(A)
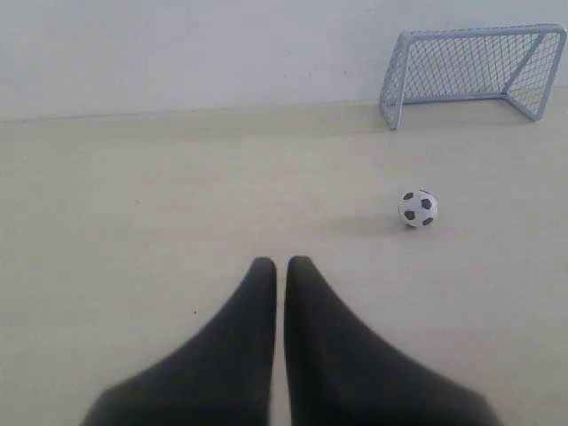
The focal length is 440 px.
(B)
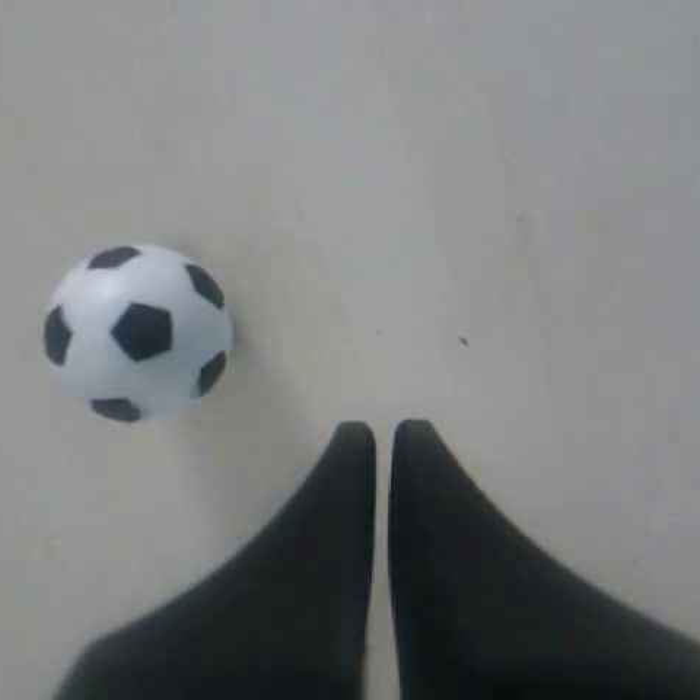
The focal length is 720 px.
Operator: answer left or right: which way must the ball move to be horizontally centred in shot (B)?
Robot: right
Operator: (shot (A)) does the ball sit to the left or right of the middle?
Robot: right
